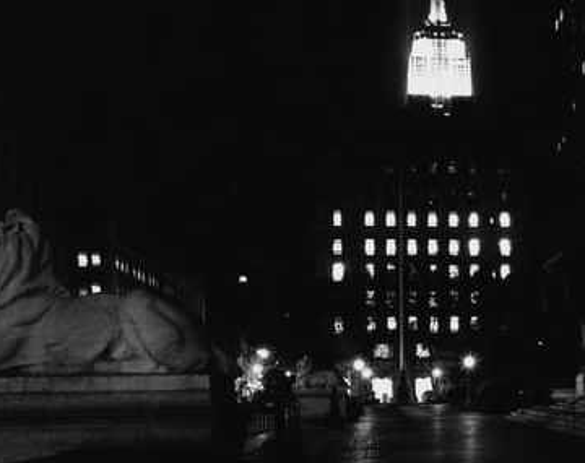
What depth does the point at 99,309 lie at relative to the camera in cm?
1253

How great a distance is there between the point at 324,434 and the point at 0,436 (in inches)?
833

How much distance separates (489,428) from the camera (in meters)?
38.1

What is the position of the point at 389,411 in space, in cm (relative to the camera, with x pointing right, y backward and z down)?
(555, -6728, 1035)

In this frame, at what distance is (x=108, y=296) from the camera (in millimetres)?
12472

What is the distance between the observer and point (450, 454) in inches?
889

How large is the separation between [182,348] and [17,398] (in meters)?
1.71

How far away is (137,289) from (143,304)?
427mm

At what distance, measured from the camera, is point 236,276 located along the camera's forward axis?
18618 millimetres

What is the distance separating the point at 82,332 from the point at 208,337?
1.33m

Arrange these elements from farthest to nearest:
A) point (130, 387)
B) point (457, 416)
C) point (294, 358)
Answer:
point (294, 358), point (457, 416), point (130, 387)

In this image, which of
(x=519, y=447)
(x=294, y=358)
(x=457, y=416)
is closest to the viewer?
(x=519, y=447)

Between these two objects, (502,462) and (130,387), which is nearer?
(130,387)

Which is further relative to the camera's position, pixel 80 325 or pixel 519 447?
pixel 519 447

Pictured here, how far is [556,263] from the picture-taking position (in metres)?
71.2

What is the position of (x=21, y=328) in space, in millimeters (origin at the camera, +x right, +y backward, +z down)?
(-2806, -12391, 1013)

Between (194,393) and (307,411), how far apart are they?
29853mm

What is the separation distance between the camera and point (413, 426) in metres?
39.3

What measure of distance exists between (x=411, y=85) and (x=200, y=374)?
4827cm

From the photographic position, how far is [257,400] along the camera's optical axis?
33.5m

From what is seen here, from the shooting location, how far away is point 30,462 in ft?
29.8

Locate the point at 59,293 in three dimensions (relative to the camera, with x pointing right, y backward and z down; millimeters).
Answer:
(-2471, -12635, 655)
